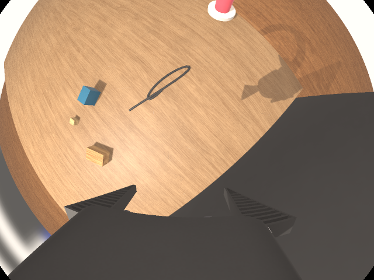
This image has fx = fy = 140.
Which is closer: the spot at (313, 84), the block at (97, 155)? -> The block at (97, 155)
How much deeper does the spot at (197, 204) sit in the image than the spot at (203, 213)? No need to be exact. -> 74 mm
Distance between the spot at (176, 49) and the block at (97, 155) please
No need to be exact. -> 388 mm
Next: the spot at (102, 180) or the spot at (167, 56), which is closer to the camera? -> The spot at (167, 56)
What's the range from the camera to the spot at (152, 116)? No need to be exact. -> 377 mm
From the camera's point of view, is the spot at (176, 49) more than 230 mm away? True or false? -> True
